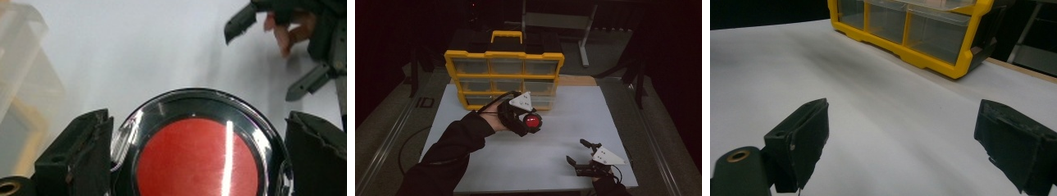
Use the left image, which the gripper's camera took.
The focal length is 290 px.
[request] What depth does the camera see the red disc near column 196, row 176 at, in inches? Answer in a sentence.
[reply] From where the picture was taken, the red disc near column 196, row 176 is about 3.0in away.
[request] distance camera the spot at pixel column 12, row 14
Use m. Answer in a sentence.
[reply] The z-distance from the camera to the spot at pixel column 12, row 14 is 0.166m.
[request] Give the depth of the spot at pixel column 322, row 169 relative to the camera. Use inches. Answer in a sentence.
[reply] The z-distance from the camera to the spot at pixel column 322, row 169 is 2.9in.
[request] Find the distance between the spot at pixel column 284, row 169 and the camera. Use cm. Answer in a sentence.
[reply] Along the camera's viewing axis, the spot at pixel column 284, row 169 is 8.0cm out.
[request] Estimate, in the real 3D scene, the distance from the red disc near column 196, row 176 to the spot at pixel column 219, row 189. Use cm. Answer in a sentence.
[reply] The distance of the red disc near column 196, row 176 from the spot at pixel column 219, row 189 is about 0.7cm.
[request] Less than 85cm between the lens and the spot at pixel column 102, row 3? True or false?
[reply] true
